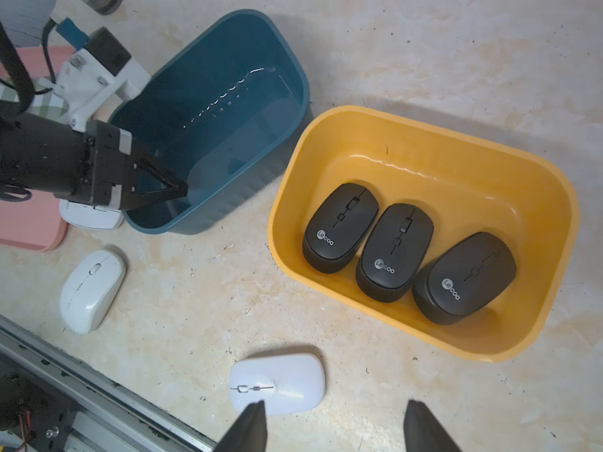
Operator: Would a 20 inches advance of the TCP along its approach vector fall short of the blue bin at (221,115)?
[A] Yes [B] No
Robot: B
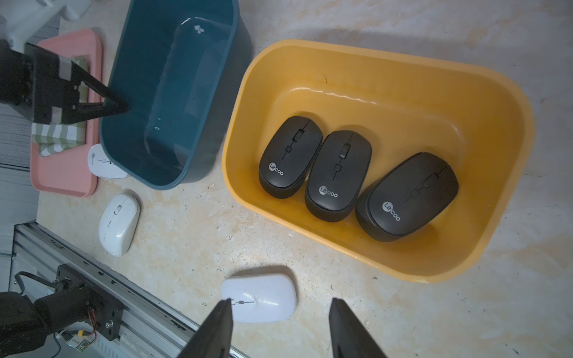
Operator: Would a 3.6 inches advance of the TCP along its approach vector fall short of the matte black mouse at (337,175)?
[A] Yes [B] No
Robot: A
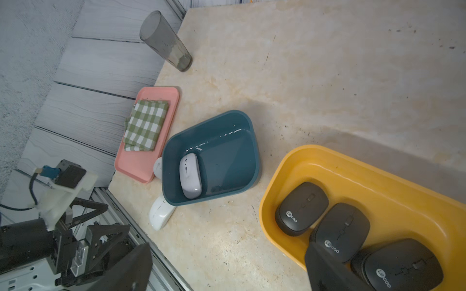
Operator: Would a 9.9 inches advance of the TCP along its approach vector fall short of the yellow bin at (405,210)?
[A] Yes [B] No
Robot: B
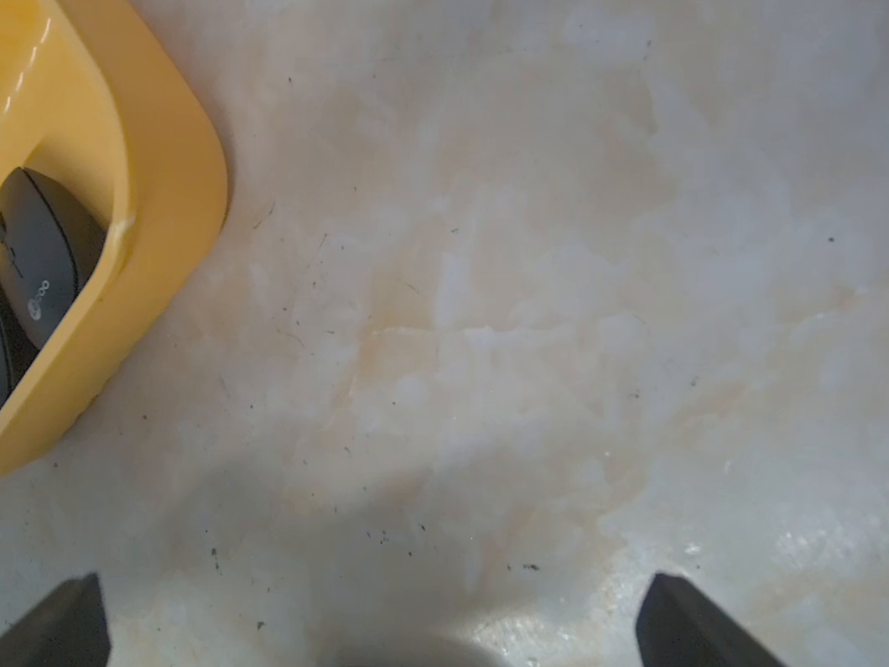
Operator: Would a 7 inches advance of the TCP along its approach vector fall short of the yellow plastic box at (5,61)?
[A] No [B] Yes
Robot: B
